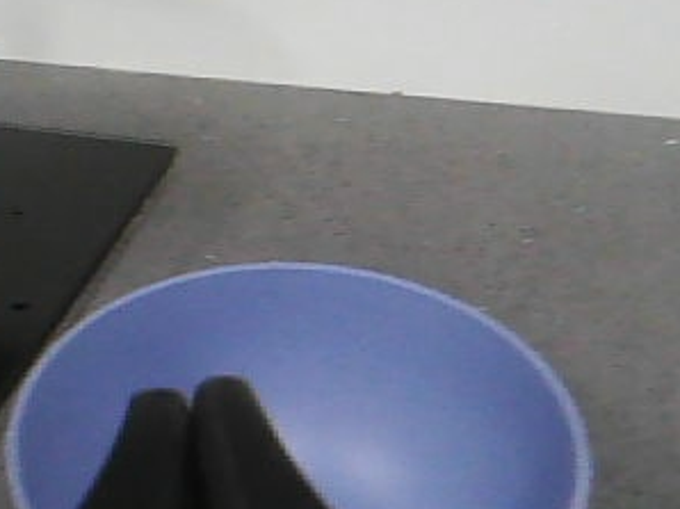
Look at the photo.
Estimate how far from the lens the surface at (448, 398) is. Answer in mm. Answer in JSON. -> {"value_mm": 356}
Looking at this photo, is the surface at (646, 108) or the surface at (293, 370) farther from where the picture was taken? Answer in JSON. -> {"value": "surface at (646, 108)"}
How far apart, point to point, are the surface at (293, 370) and the surface at (448, 398)? Answer in mm. Answer in JSON. -> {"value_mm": 53}
Give the depth of the surface at (384, 286) relative to the camera. Answer in mm. Answer in JSON. -> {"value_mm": 362}
The surface at (541, 190): less than 900 mm from camera? Answer in JSON. -> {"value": true}
Distance from camera to the surface at (290, 97): does it exceed 300 mm? Answer in JSON. -> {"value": true}
